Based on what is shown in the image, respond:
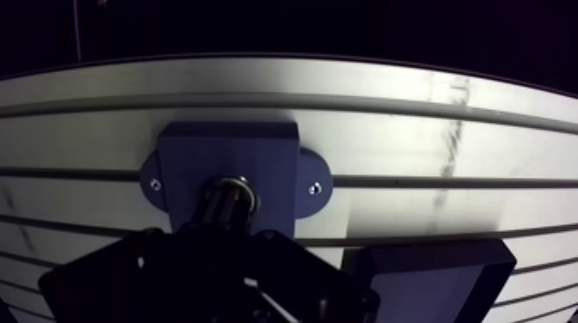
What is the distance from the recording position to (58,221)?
0.718ft

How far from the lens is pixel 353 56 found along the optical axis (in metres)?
0.171

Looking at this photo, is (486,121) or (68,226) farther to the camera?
(68,226)

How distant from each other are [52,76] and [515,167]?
32.5cm

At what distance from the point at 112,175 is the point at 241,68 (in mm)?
118

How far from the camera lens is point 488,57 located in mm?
169

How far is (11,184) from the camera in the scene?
0.666 feet

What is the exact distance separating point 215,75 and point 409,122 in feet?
0.377

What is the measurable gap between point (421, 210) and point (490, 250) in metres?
0.072

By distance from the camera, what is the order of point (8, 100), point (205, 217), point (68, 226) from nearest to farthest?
point (205, 217) → point (8, 100) → point (68, 226)

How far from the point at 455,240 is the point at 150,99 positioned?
0.783 feet

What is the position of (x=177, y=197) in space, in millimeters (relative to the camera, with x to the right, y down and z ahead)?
(-61, 15, 178)

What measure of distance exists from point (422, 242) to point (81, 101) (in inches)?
10.22

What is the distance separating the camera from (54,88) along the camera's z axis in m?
0.169

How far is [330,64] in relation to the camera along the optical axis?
0.555 feet

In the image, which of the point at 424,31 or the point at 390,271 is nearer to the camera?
the point at 424,31

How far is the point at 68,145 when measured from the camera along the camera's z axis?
0.619 feet

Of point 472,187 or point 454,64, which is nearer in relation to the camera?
point 454,64

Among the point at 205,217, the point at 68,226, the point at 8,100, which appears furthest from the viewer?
the point at 68,226

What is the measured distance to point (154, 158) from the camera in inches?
7.31

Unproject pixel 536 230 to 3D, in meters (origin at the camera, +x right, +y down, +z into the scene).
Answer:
(0.231, 0.056, 0.235)

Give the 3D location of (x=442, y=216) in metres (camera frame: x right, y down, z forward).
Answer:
(0.114, 0.034, 0.218)

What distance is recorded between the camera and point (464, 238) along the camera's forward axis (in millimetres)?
229
